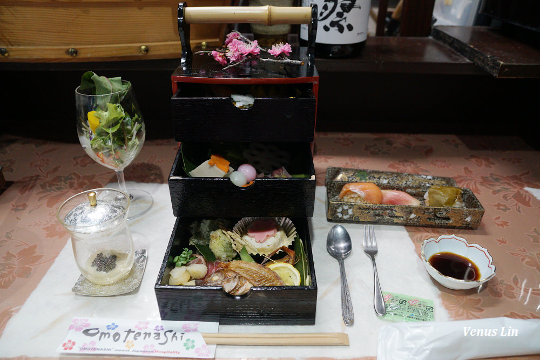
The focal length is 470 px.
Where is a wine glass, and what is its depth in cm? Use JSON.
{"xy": [114, 136], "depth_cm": 51.9}
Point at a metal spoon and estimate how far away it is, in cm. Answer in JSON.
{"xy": [340, 253], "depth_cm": 51.5}
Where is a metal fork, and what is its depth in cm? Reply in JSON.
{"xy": [372, 253], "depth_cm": 52.0}
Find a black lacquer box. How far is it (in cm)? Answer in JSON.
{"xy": [231, 305], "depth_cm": 43.2}
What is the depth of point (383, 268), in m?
0.51
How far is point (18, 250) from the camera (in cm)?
53.1
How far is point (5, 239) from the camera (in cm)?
54.6
